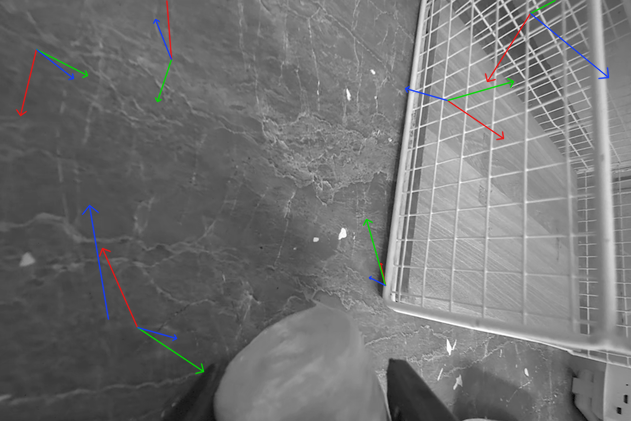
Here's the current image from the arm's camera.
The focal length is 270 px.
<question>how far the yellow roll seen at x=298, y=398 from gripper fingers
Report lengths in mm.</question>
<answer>25</answer>
